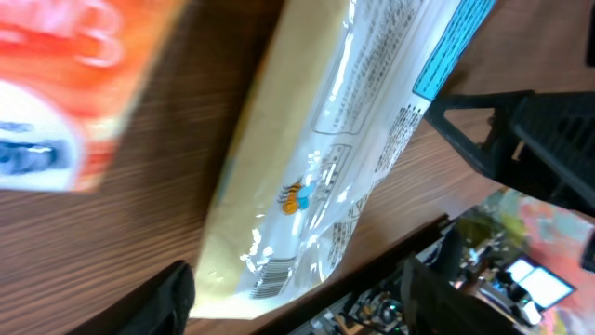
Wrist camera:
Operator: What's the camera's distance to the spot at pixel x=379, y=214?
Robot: Looks like 12.2 in.
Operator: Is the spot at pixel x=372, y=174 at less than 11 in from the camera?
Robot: Yes
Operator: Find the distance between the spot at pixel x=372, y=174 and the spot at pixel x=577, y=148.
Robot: Around 3.3 in.
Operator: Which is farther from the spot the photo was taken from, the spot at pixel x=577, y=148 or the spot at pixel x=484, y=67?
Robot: Farther: the spot at pixel x=484, y=67
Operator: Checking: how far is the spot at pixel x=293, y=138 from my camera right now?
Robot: About 3.9 in from the camera.
